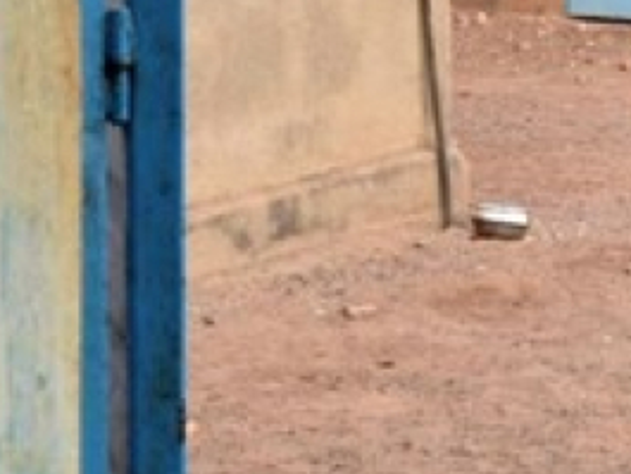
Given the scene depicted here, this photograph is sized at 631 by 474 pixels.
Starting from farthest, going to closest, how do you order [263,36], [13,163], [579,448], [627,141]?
[627,141]
[263,36]
[579,448]
[13,163]

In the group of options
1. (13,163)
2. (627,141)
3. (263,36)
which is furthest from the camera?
(627,141)

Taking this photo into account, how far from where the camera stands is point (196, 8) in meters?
9.18

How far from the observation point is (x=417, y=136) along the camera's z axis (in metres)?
10.2

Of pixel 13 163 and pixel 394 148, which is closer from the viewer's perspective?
pixel 13 163

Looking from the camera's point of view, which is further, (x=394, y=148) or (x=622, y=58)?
(x=622, y=58)

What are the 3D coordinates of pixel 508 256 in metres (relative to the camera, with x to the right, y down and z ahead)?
(0.52, 0.05, 9.89)

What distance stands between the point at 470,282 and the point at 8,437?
5.75 m

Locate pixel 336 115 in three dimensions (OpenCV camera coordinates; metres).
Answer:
(0.06, -0.32, 9.83)

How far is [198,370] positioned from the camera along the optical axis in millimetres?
8601

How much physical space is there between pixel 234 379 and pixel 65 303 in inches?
177

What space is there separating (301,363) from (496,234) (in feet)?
5.14

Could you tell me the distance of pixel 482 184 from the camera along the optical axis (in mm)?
11032

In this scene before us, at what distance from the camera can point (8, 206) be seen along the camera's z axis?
152 inches

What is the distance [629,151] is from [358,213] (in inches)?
77.5

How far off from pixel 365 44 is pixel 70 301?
589 cm

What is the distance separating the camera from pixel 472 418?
8139mm

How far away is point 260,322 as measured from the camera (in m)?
9.07

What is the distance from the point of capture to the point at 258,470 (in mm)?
7737

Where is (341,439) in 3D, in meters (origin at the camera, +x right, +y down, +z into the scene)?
(0.06, 0.44, 7.98)

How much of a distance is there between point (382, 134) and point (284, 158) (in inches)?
19.6

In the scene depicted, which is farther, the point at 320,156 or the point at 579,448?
the point at 320,156

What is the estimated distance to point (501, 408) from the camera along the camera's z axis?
822 centimetres
